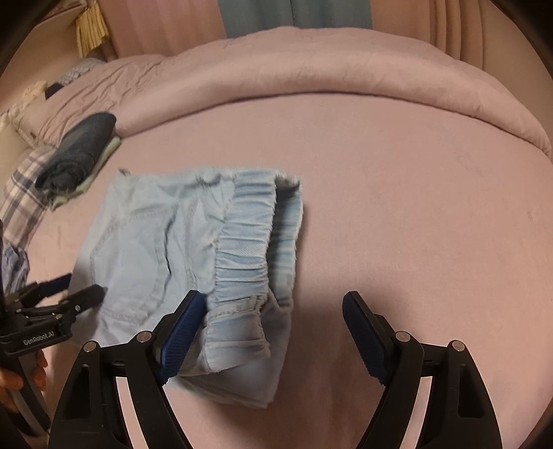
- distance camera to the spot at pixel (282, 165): 21.3 cm
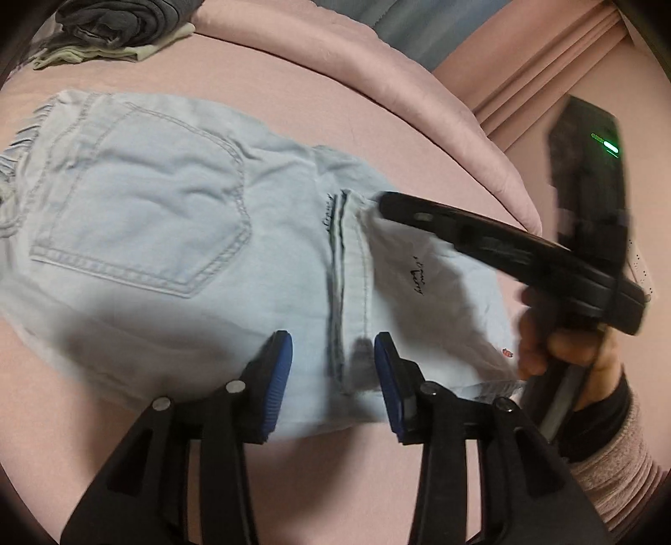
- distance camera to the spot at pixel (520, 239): 9.5 cm
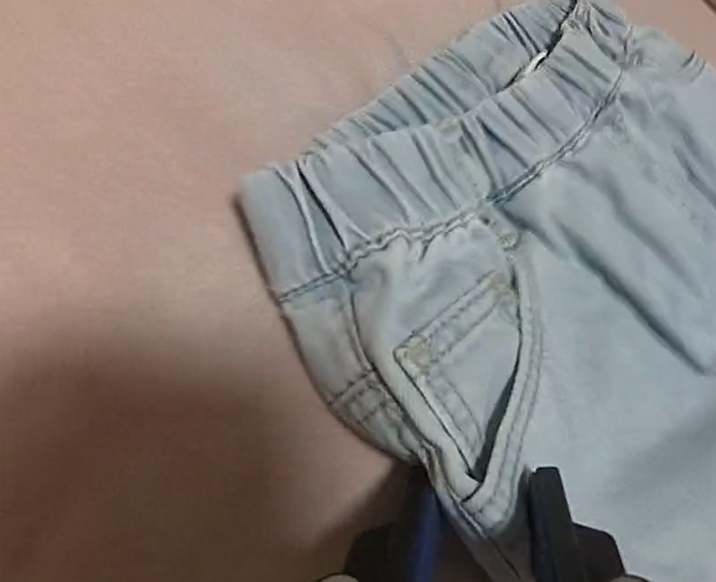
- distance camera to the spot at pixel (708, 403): 14.9 cm
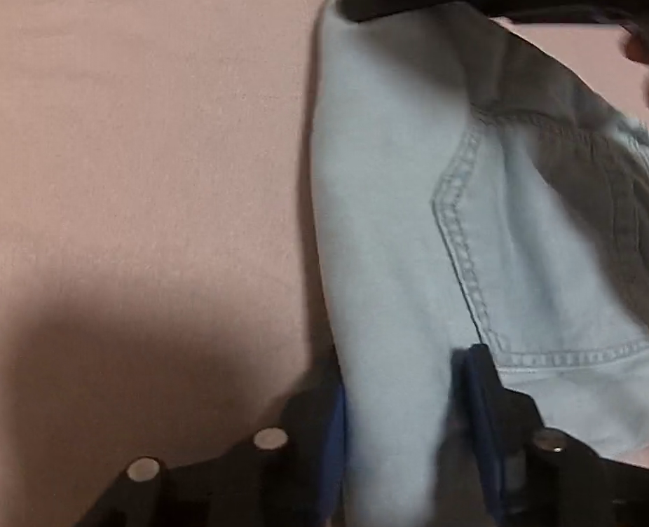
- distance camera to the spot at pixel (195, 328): 11.3 cm
